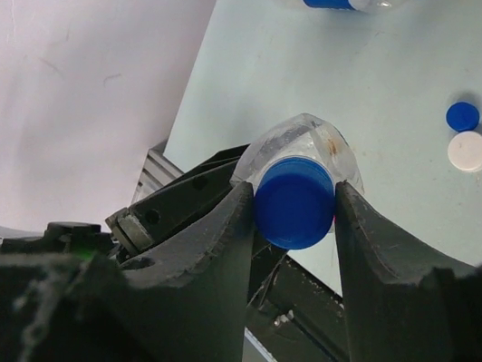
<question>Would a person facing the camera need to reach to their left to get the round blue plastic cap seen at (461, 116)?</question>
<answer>yes</answer>
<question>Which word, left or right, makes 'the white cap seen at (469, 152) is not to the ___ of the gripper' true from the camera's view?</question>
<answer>left</answer>
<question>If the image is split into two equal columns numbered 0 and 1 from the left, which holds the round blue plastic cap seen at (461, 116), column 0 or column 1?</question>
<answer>column 1</answer>
